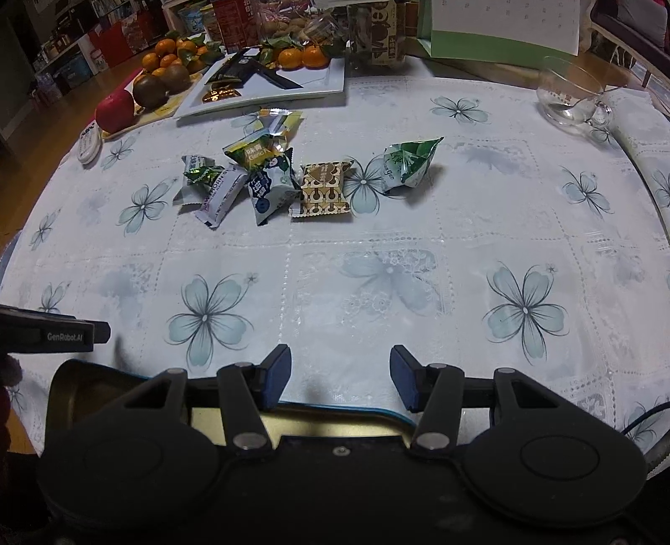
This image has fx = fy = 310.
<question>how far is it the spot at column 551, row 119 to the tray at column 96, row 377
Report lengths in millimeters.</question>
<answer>Around 595 mm.</answer>
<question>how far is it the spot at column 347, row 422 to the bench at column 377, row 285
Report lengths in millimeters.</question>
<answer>Around 103 mm.</answer>
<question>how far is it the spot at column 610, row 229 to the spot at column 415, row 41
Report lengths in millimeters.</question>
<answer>Around 402 mm.</answer>
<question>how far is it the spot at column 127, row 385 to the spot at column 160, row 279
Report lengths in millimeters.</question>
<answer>Around 107 mm.</answer>
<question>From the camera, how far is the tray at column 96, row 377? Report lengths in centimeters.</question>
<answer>Close to 18.3 cm.</answer>
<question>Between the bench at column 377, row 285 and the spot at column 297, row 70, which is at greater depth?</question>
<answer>The spot at column 297, row 70 is further.</answer>
